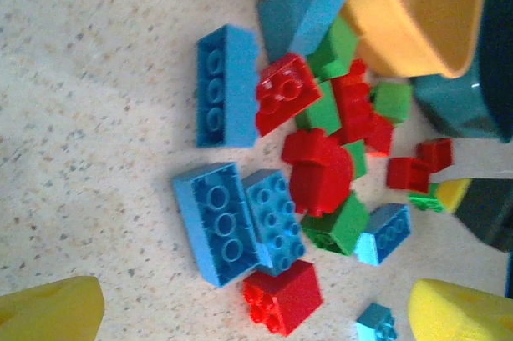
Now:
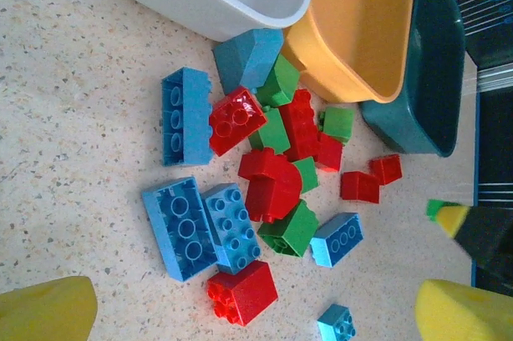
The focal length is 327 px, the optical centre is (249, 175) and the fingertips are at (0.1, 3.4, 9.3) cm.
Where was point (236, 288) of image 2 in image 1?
[279, 294]
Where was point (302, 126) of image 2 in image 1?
[355, 103]
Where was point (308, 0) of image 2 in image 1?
out of view
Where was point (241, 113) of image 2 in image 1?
[291, 86]
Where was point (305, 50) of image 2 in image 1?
[367, 9]
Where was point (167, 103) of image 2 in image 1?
[203, 70]
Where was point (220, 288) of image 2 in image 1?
[260, 292]
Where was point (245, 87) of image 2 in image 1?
[296, 53]
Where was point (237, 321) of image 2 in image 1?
[279, 330]
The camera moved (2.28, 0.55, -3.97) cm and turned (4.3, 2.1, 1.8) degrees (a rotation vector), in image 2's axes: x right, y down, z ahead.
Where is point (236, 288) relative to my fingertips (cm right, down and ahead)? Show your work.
In image 1: (279, 294)
Lens distortion: small
With the camera's turn undone = (279, 294) rotated by (-4.3, -2.1, -1.8) degrees = (272, 321)
Shift in x = 272 − 236 = 36 px
Pixels from centre = 272 − 249 = 23 px
Depth = (focal length × move right − pixels from centre × move ahead) / shift = (327 × 2.28 − 23 × (-3.97)) / 36 = (745.56 − (-91.31)) / 36 = 836.87 / 36 = 23.2 cm
Right of the camera = (x − centre x) × depth / focal length = (236 − 249) × 23.2 / 327 = -0.9 cm
Down from the camera = (y − centre y) × depth / focal length = (288 − 175) × 23.2 / 327 = 8.0 cm
From the fingertips = (right, down, depth) − fingertips = (-0.9, 8.0, 23.2) − (0.1, 3.4, 9.3) = (-1.0, 4.6, 13.9) cm
Between the fingers? no
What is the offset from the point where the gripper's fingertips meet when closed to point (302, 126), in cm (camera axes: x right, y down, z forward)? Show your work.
In image 1: (355, 103)
Lens distortion: small
With the camera's turn undone = (355, 103) rotated by (-4.3, -2.1, -1.8) degrees = (339, 126)
Shift in x = 339 − 302 = 37 px
Pixels from centre = 339 − 249 = 90 px
Depth = (focal length × move right − pixels from centre × move ahead) / shift = (327 × 2.28 − 90 × (-3.97)) / 37 = (745.56 − (-357.3)) / 37 = 1102.86 / 37 = 29.8 cm
Right of the camera = (x − centre x) × depth / focal length = (302 − 249) × 29.8 / 327 = 4.8 cm
Down from the camera = (y − centre y) × depth / focal length = (126 − 175) × 29.8 / 327 = -4.5 cm
From the fingertips = (right, down, depth) − fingertips = (4.8, -4.5, 29.8) − (0.1, 3.4, 9.3) = (4.7, -7.9, 20.5) cm
Between the fingers? no
